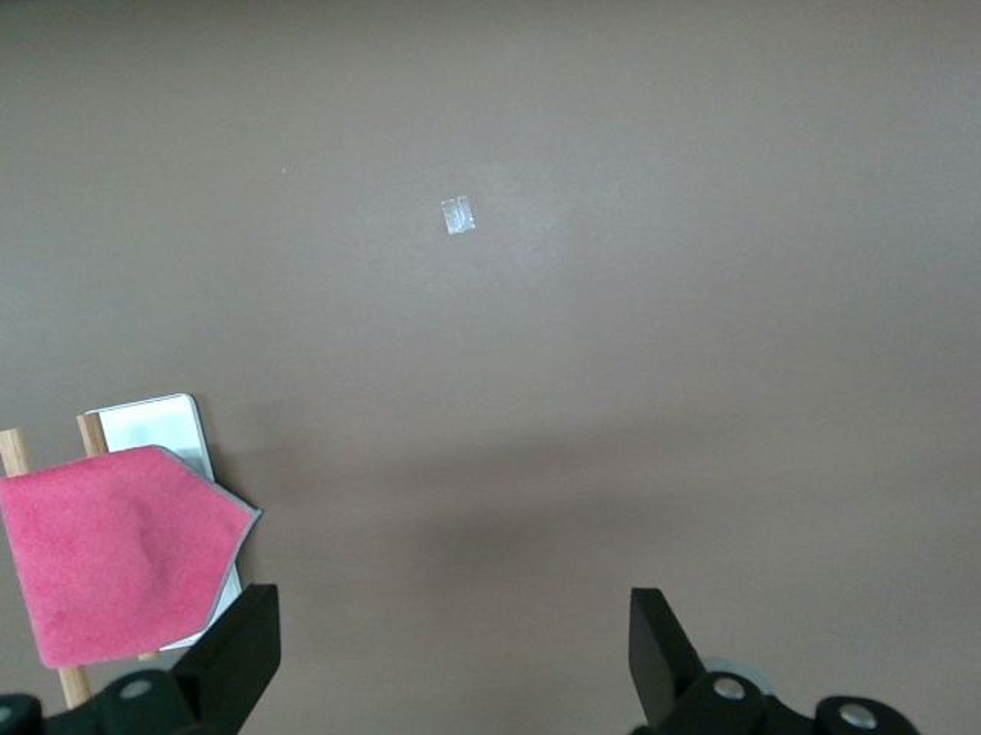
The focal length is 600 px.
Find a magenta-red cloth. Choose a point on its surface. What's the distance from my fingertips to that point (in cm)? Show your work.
Where the fingertips would meet: pixel (458, 598), depth: about 16.4 cm
Magenta-red cloth: pixel (124, 539), depth: about 45.7 cm
Forward = object depth - fingertip depth = 45.7 - 16.4 = 29.3 cm
Right of the fingertips: about -27.7 cm
Down from the fingertips: about 6.6 cm
Straight-line distance = sqrt(forward^2 + right^2 + down^2) = sqrt(29.3^2 + (-27.7)^2 + 6.6^2) = 40.9 cm
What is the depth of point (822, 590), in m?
0.560
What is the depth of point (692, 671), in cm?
11.3
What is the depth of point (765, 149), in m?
0.521
